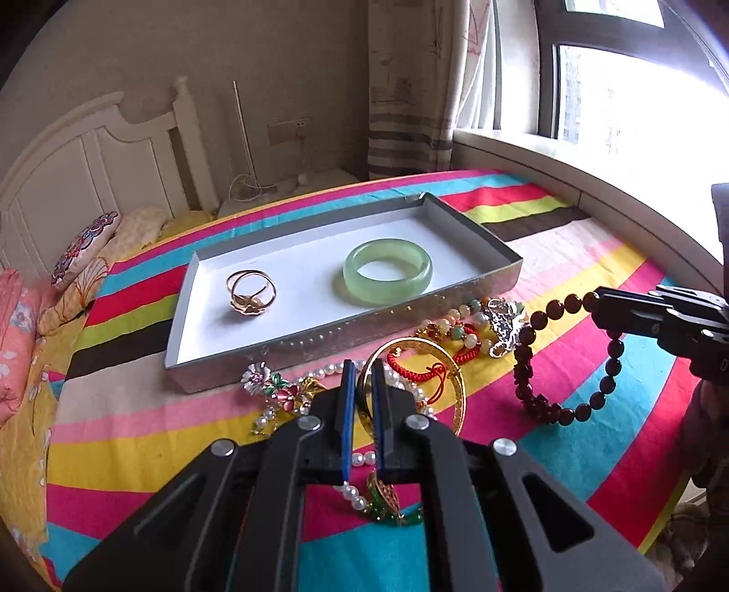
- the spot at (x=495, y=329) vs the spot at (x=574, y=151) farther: The spot at (x=574, y=151)
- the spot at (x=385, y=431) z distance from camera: 7.7 centimeters
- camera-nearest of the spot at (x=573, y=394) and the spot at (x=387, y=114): The spot at (x=573, y=394)
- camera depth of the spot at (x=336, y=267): 26.9 centimeters
